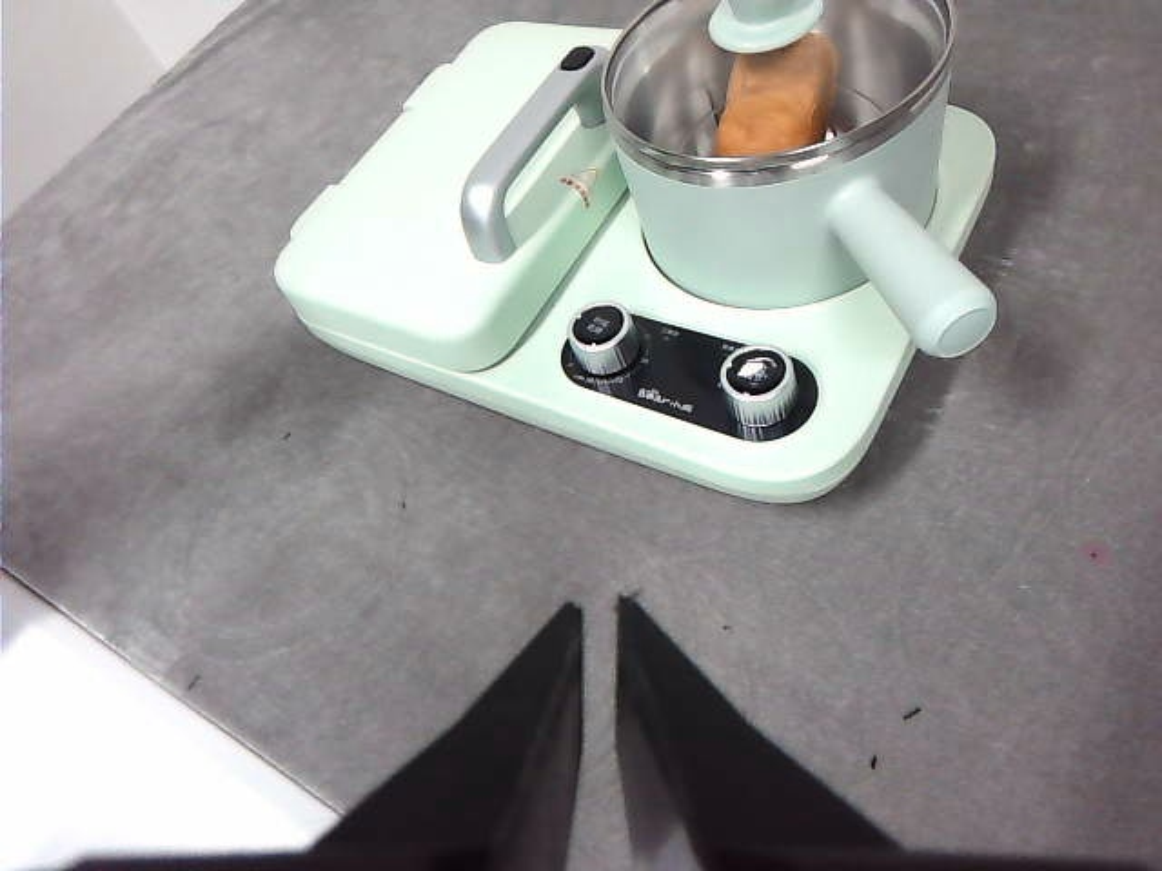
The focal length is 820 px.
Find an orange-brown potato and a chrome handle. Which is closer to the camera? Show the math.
Orange-brown potato: at (781, 95), depth ~ 37.1 cm
Chrome handle: at (571, 86), depth ~ 43.6 cm
Comparison: 37.1 < 43.6
Answer: orange-brown potato
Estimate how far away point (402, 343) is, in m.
0.447
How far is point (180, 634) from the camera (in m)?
0.463
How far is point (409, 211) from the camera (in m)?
0.477
